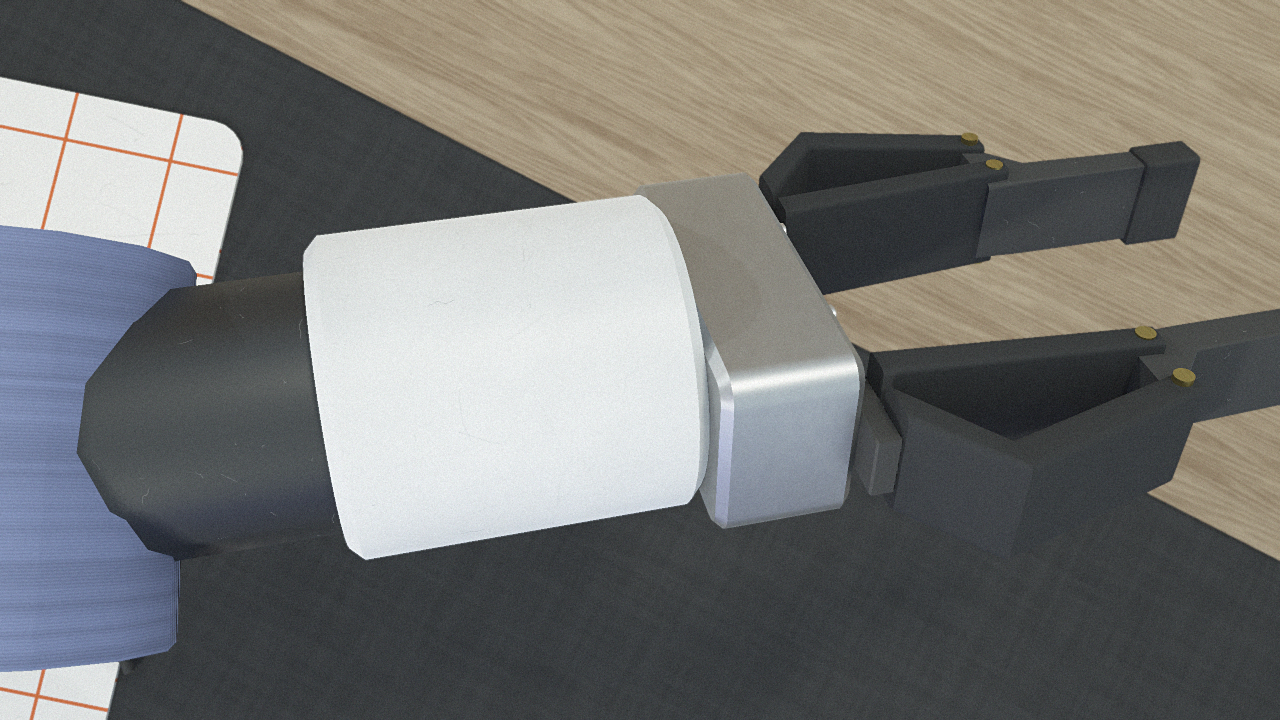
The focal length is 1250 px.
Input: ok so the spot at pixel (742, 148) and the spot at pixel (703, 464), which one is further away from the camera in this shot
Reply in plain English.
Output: The spot at pixel (742, 148).
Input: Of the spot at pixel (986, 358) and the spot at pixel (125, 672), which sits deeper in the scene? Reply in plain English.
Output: The spot at pixel (125, 672) is more distant.
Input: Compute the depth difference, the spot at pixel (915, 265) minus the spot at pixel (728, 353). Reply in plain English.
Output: My estimate is 3.2 inches.
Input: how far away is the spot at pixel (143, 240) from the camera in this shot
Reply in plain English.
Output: 19.8 inches from the camera.
